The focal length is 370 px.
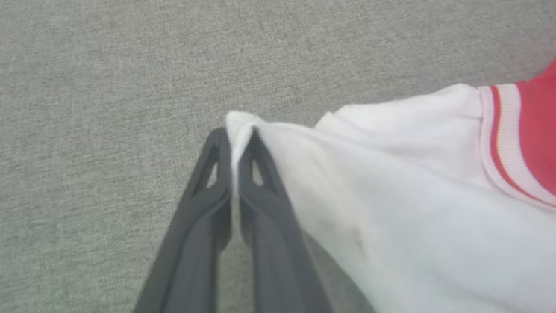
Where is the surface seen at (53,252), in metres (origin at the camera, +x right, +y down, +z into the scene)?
(-0.087, 0.037, 0.140)

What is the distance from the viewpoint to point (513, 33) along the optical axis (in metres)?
0.196

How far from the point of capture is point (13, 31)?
19.4 centimetres

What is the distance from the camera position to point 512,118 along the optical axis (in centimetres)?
16.1

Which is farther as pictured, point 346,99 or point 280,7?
point 280,7

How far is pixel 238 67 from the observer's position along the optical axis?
0.596 ft

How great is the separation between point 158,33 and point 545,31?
212 mm

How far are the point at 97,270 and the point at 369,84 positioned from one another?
0.143 metres

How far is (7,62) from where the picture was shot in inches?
7.16

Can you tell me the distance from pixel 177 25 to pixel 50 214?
11.5 cm

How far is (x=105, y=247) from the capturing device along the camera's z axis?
142mm

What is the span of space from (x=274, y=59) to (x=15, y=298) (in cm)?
15.0

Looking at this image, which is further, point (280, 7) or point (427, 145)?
point (280, 7)

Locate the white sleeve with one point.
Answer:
(411,206)

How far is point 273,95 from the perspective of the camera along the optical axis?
17.5 centimetres

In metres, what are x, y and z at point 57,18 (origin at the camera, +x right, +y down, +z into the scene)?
(-0.131, -0.082, 0.199)

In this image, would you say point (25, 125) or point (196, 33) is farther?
point (196, 33)

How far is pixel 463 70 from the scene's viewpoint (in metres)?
0.184
